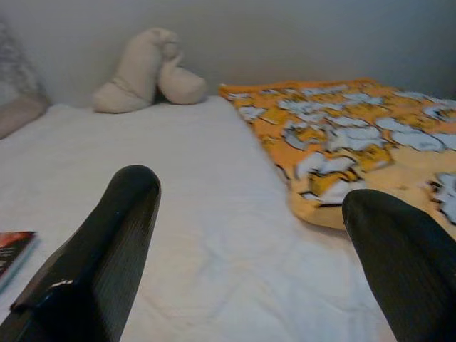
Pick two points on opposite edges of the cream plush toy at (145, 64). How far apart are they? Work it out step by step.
Real span ≈ 26.5 cm
Endpoints: (141, 32), (151, 104)
Span in the image = √((151 − 141)² + (104 − 32)²) = 73 px
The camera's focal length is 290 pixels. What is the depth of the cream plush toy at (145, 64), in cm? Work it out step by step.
Distance = focal length × real span ÷ span in the image = 290 × 26.5 ÷ 73 = 105.3 cm
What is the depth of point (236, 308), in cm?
33.3
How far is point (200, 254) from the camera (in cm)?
40.2
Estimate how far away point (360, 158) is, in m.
0.61
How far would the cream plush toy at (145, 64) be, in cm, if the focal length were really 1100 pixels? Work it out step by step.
Distance = focal length × real span ÷ span in the image = 1100 × 26.5 ÷ 73 = 399.3 cm
